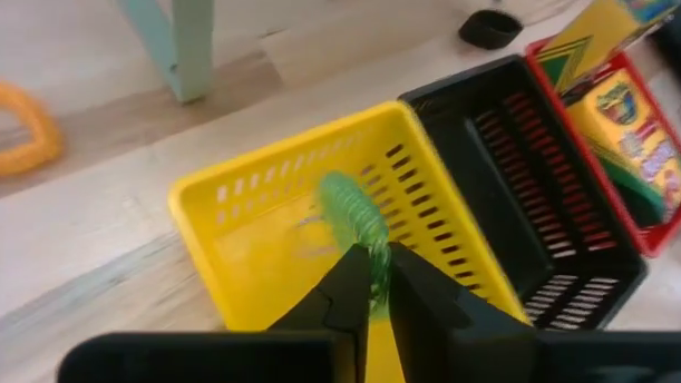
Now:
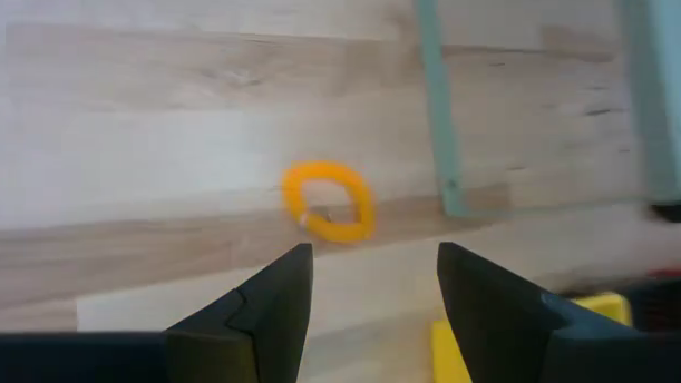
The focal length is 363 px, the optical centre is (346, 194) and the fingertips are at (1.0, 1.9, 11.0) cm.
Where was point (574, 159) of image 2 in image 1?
[342, 10]
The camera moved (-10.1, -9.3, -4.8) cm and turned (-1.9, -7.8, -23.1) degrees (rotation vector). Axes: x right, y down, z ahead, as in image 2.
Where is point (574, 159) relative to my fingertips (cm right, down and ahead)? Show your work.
In image 1: (342, 10)
Lens distortion: small
With the camera's turn undone = (342, 10) rotated by (1.9, 7.8, 23.1) degrees = (469, 15)
Parallax in y = 15 - 159 = -144 px
Pixels from centre = 15 - 194 = -179 px
Depth = (focal length * move down - pixels from centre * move ahead) / parallax = (363 * (-9.3) - (-179) * (-4.8)) / (-144) = (-3375.9 - 859.2) / (-144) = -4235.1 / (-144) = 29.4 cm
Right of the camera ~ 18.7 cm
Down from the camera ~ -2.9 cm
Offset = (right, down, depth) - fingertips = (18.7, -2.9, 29.4) - (1.0, 1.9, 11.0) = (17.7, -4.8, 18.4) cm
Would closing now pinch that exact spot? no
